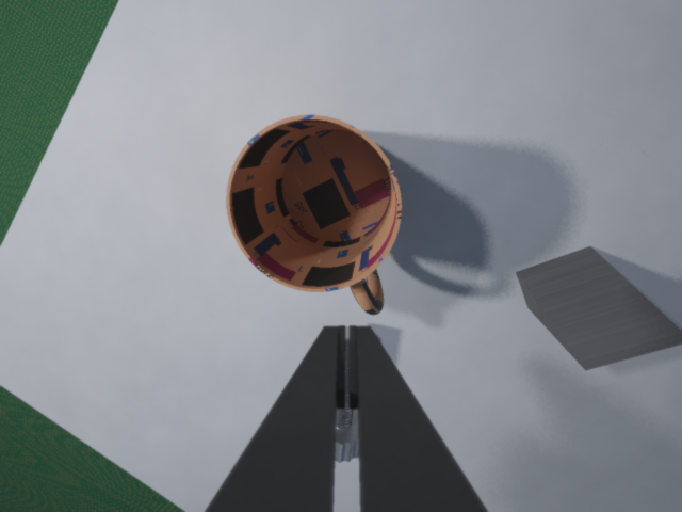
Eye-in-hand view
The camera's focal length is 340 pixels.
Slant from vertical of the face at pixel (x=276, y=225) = 1 degree
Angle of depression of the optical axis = 71 degrees
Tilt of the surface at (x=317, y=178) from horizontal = 0 degrees
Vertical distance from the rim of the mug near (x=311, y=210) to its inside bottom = 0.094 m
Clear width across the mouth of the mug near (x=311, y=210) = 0.083 m
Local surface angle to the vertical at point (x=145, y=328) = 90 degrees
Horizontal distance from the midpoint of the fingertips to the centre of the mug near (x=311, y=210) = 0.035 m
